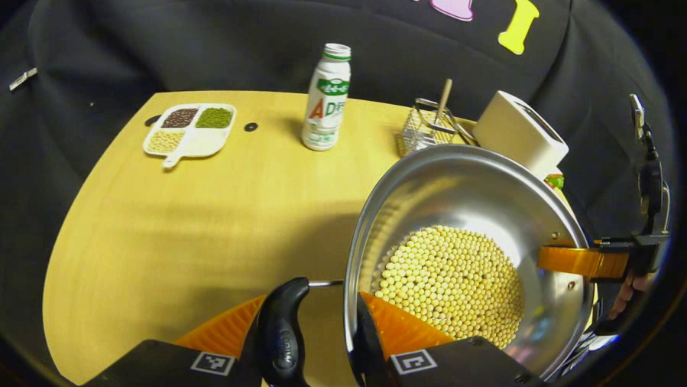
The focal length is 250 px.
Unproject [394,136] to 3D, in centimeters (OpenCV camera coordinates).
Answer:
(11.2, -13.6, 50.2)

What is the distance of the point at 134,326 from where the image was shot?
0.159m

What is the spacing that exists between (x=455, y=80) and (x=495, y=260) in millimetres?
671

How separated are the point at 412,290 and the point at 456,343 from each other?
0.384 feet

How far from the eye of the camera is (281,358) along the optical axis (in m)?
0.080

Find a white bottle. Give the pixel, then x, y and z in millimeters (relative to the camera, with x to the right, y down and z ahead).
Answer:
(327, 95), at (-20, -160, 328)

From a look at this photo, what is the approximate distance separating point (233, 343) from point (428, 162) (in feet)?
0.606

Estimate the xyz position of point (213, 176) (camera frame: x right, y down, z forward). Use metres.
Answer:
(-0.196, -0.029, 0.332)

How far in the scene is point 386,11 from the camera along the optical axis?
44.5cm

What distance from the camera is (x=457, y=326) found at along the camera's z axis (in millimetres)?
168

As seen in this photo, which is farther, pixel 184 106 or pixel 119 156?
pixel 184 106

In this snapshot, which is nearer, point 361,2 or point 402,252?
point 402,252

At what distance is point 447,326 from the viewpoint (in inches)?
6.57

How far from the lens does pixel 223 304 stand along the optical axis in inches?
8.70

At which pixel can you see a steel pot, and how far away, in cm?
(473, 203), 23.6 cm

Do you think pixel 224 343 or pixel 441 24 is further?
pixel 441 24

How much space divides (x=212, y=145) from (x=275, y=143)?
11.3cm

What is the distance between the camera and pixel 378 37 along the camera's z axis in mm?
512

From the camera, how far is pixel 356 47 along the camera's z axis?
0.530 m

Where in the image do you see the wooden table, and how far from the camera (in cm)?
(189, 226), 27.0 cm
